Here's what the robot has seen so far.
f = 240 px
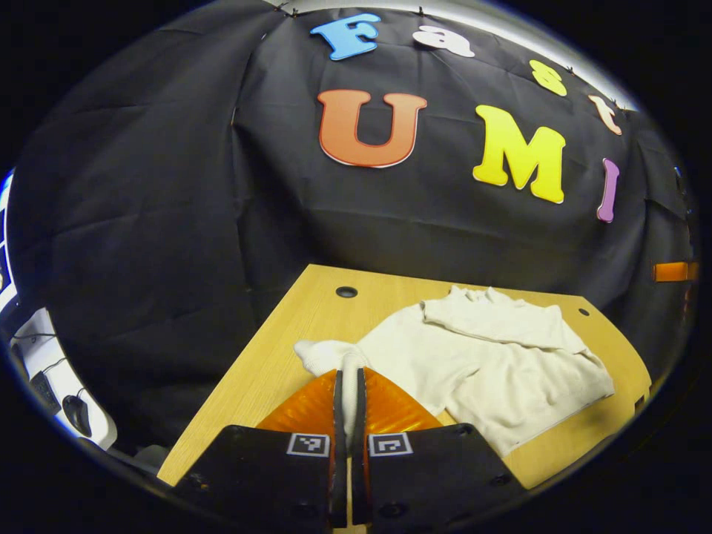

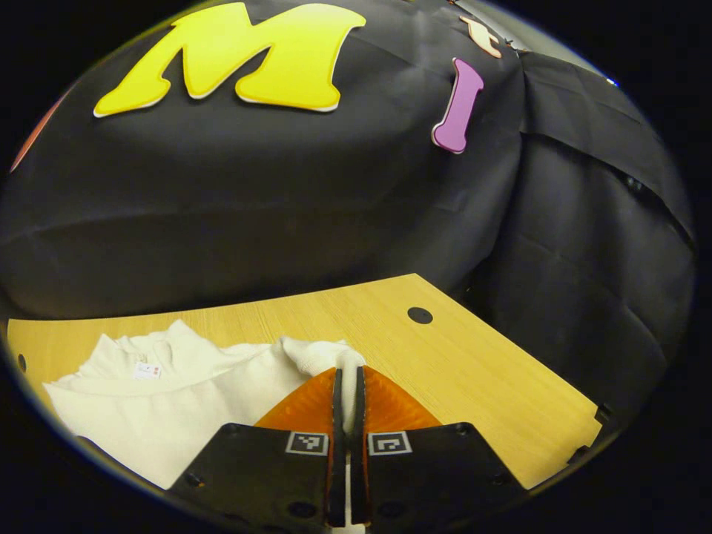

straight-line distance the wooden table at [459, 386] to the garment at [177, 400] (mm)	348
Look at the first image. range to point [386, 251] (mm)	670
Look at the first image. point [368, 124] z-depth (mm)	548
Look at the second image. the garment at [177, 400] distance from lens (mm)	149
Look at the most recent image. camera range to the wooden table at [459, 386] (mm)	269
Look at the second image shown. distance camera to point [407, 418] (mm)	77
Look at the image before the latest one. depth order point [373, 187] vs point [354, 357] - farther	point [373, 187]
